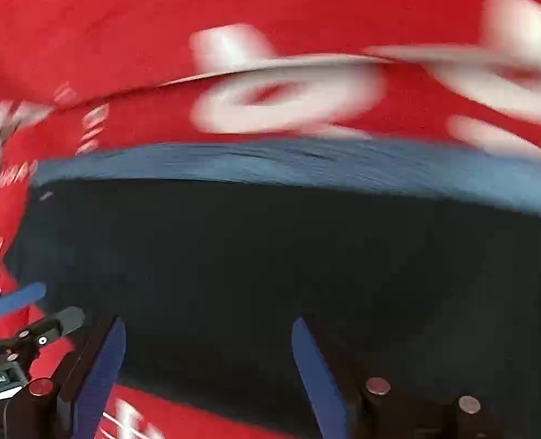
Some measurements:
Prompt: What's the camera-distance offset of pixel (125, 425) beyond pixel (324, 249)? Measure in centimeters. Just the number.
Response: 4.9

Prompt: What's the camera-distance offset of pixel (215, 158) beyond pixel (3, 365)? Measure in centimeters. Just the number.
Response: 10.9

Prompt: What's the camera-distance offset of pixel (105, 437) beyond pixel (392, 274)? Measure in centimeters. Just the number.
Response: 8.2

